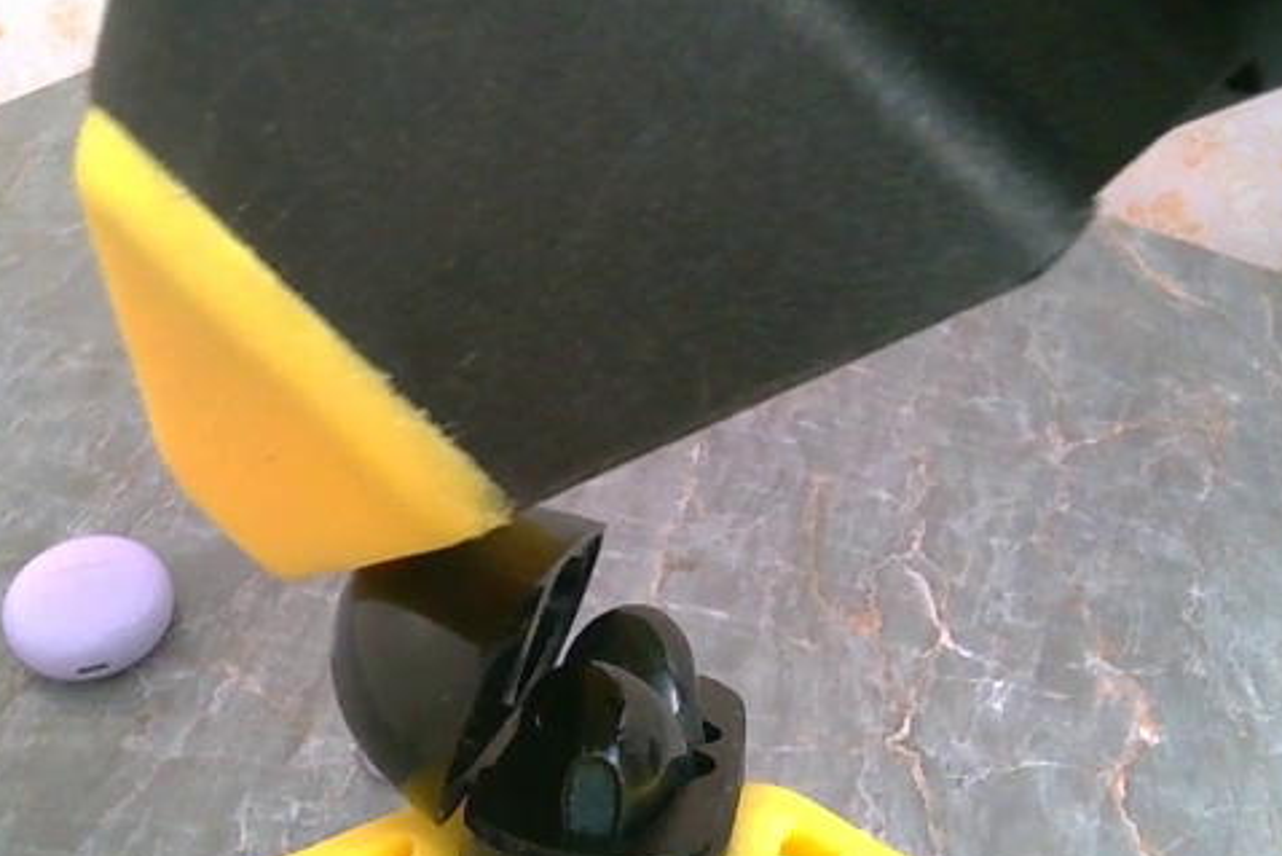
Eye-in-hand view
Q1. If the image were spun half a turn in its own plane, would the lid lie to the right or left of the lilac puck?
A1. Left

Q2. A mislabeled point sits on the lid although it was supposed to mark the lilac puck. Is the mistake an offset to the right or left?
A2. Right

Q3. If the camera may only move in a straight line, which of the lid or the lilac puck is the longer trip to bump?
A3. The lilac puck

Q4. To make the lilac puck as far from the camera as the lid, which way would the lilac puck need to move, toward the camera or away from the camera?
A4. Toward the camera

